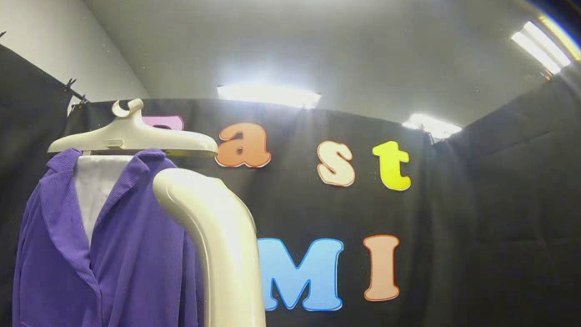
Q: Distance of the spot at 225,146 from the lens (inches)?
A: 44.3 in.
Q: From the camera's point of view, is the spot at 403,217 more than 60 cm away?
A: Yes.
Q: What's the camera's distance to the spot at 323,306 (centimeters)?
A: 85.7 cm.
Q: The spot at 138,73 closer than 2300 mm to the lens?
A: No.
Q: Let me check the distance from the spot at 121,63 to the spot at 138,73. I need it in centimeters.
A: 46.7 cm.
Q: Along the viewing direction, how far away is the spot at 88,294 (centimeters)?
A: 28.1 cm.
